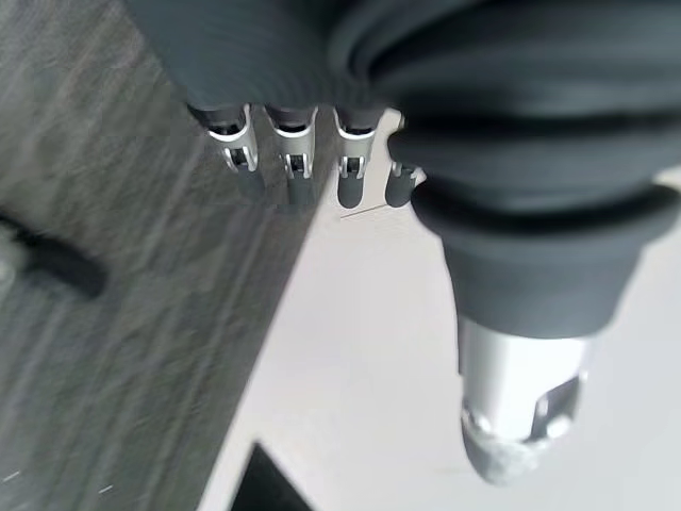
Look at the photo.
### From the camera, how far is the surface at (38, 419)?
The depth is 19.4 in.

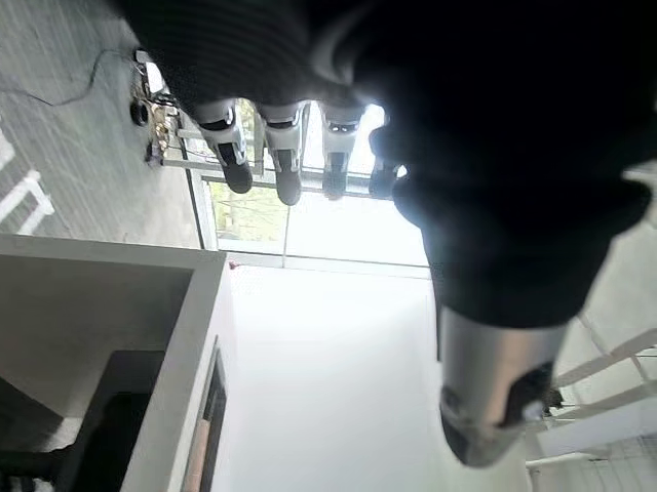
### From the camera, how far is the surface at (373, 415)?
The depth is 85.5 in.

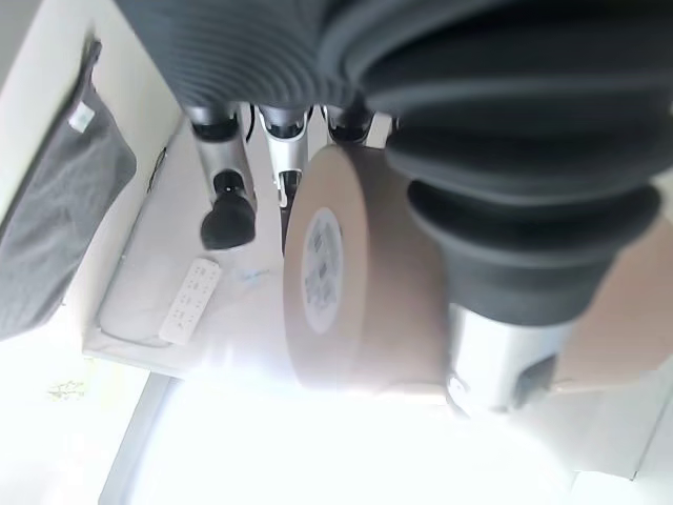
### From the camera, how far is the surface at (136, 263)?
The depth is 29.2 in.

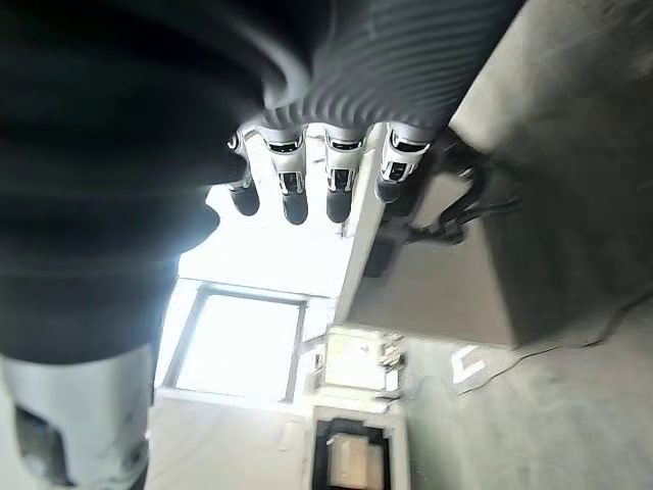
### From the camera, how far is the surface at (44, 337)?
The depth is 2.0 in.

